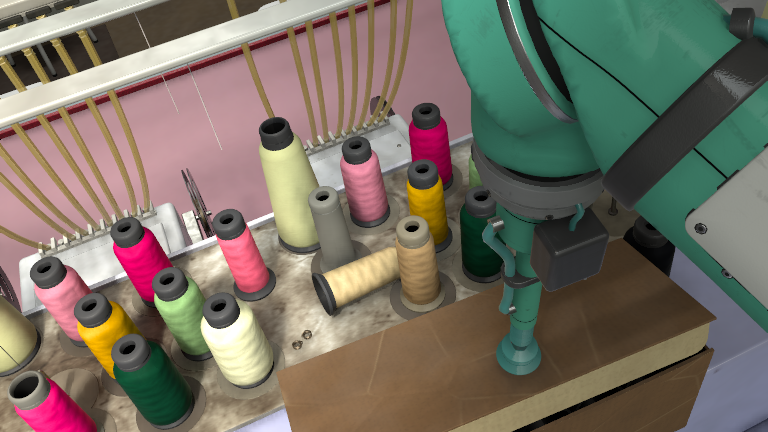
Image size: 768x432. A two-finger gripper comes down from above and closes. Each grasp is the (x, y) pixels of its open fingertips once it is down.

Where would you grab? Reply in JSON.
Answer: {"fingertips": [[195, 347], [265, 310]]}

